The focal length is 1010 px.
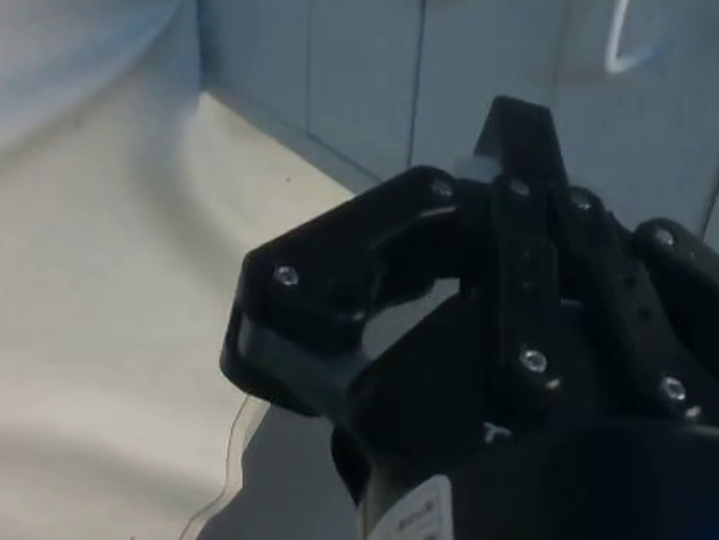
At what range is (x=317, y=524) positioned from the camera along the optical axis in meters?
1.560

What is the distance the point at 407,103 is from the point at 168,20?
0.554 ft

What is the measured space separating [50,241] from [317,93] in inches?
7.23

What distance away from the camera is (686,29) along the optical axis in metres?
0.336

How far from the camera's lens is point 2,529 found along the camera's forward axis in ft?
2.220

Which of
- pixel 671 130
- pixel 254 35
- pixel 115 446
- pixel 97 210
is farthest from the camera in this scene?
pixel 115 446

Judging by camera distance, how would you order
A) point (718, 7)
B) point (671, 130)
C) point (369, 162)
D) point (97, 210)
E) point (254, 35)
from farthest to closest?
point (97, 210)
point (254, 35)
point (369, 162)
point (671, 130)
point (718, 7)

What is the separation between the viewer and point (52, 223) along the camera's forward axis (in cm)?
58.1

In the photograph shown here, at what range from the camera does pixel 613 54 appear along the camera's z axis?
363 mm

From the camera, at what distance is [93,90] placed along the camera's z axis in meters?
0.552

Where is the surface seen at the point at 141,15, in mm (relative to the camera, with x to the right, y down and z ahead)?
(-117, -136, 552)

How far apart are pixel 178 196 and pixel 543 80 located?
303 mm

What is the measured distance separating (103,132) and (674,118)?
336mm

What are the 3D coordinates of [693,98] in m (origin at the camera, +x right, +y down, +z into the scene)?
(0.114, -0.058, 0.345)

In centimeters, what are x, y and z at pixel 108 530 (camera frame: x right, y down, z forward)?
(-18.6, 19.4, 75.2)

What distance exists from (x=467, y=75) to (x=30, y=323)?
32.1 cm

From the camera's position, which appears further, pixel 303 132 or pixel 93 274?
pixel 93 274

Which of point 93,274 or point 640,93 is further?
point 93,274

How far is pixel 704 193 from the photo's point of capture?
1.174 ft

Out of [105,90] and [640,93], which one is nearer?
[640,93]

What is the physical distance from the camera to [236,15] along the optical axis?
1.827 feet

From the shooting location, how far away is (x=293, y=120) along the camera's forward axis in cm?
55.3

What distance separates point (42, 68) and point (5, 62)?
0.019 meters
